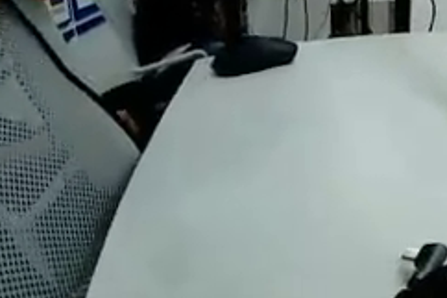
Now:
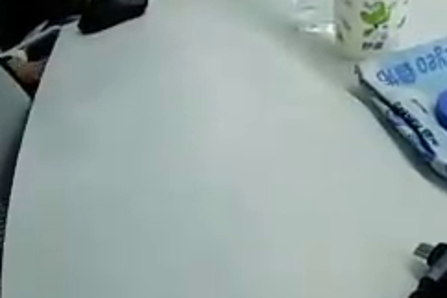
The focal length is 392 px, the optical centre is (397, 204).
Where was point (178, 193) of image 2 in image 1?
out of view
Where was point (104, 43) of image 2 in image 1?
[242, 89]
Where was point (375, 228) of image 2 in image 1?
out of view
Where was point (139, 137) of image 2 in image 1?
[272, 272]
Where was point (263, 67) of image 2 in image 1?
out of view
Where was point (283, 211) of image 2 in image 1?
out of view
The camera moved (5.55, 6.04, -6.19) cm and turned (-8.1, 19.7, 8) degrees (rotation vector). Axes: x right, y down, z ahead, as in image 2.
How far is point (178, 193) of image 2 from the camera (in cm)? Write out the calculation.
Match in image 1: out of view, so can't triangulate
Estimated depth: about 17.3 cm
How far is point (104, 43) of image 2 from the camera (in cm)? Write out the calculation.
Match in image 1: (242, 89)
Lens distortion: too large to triangulate
Estimated depth: about 31.6 cm
